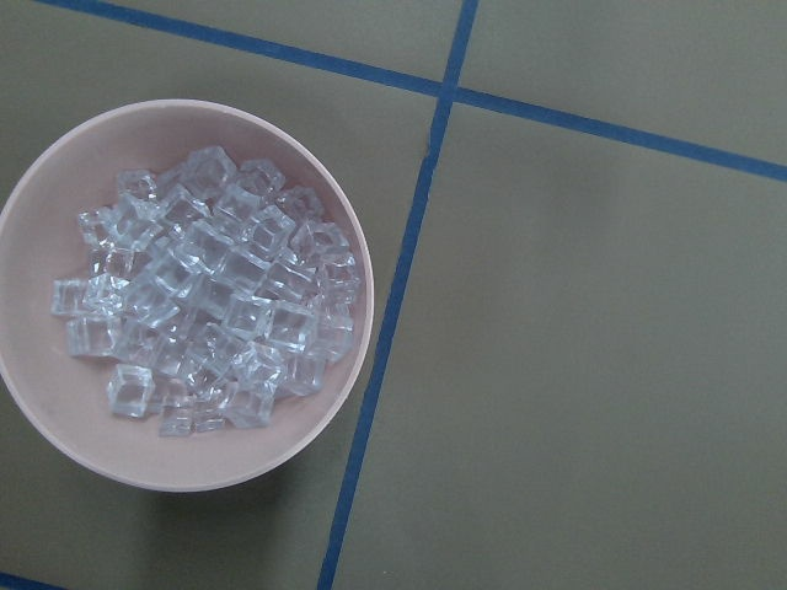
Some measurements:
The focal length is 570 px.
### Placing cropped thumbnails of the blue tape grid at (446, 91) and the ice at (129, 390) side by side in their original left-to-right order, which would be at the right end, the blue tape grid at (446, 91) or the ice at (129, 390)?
the blue tape grid

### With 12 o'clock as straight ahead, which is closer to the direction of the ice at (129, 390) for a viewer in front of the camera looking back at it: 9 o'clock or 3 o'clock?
3 o'clock

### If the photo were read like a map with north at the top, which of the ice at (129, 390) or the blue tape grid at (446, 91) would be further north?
the blue tape grid

